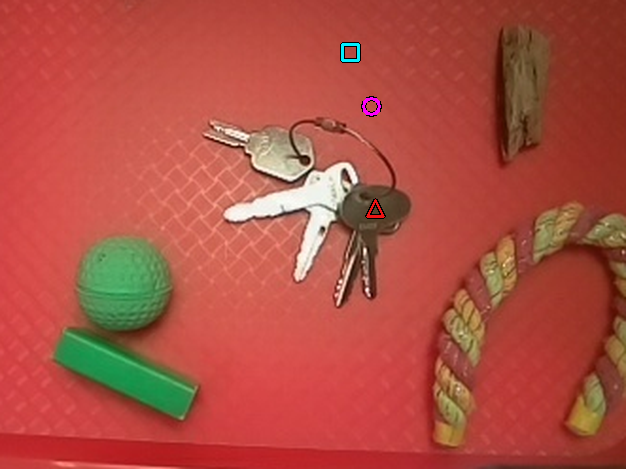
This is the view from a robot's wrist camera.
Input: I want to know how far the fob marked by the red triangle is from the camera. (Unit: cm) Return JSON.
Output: {"estimate_cm": 32.9}
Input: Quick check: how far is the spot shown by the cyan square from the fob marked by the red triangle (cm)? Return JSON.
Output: {"estimate_cm": 8.6}
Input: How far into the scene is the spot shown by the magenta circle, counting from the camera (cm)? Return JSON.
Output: {"estimate_cm": 34.3}
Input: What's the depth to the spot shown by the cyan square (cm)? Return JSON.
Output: {"estimate_cm": 34.8}
